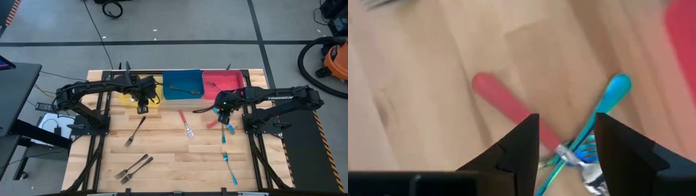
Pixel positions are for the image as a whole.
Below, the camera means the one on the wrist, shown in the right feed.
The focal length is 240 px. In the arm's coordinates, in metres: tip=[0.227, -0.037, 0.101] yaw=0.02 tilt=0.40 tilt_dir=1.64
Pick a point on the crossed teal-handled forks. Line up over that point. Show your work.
Crossed teal-handled forks: at (613, 92)
Where the gripper would land: (561, 106)
Error right in the picture ≈ 0.046 m
Error up in the picture ≈ 0.012 m
Picture right, in the arm's axes = (cos(yaw), sin(yaw)) = (cos(0.02), sin(0.02)) = (1.000, 0.020)
Picture up, in the arm's axes = (-sin(yaw), cos(yaw)) = (-0.020, 1.000)
Move = error right × picture right + error up × picture up = 0.046 × (1.000, 0.020) + 0.012 × (-0.020, 1.000) = (0.046, 0.013) m
Target = tip + move = (0.227, -0.037) + (0.046, 0.013) = (0.273, -0.024) m
Length of the move = √(0.046² + 0.013²) = 0.048 m
Lined up before moving (within 0.02 m)? 0.048 ≥ 0.02, so no
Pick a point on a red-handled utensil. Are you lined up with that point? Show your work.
Red-handled utensil: at (505, 102)
Where the gripper would land: (561, 106)
Error right in the picture ≈ -0.050 m
Error up in the picture ≈ 0.004 m
Picture right, in the arm's axes = (cos(yaw), sin(yaw)) = (cos(0.02), sin(0.02)) = (1.000, 0.020)
Picture up, in the arm's axes = (-sin(yaw), cos(yaw)) = (-0.020, 1.000)
Move = error right × picture right + error up × picture up = -0.050 × (1.000, 0.020) + 0.004 × (-0.020, 1.000) = (-0.050, 0.003) m
Target = tip + move = (0.227, -0.037) + (-0.050, 0.003) = (0.177, -0.034) m
Length of the move = √((-0.050)² + 0.003²) = 0.050 m
Lined up (within 0.02 m)? 0.050 ≥ 0.02, so no
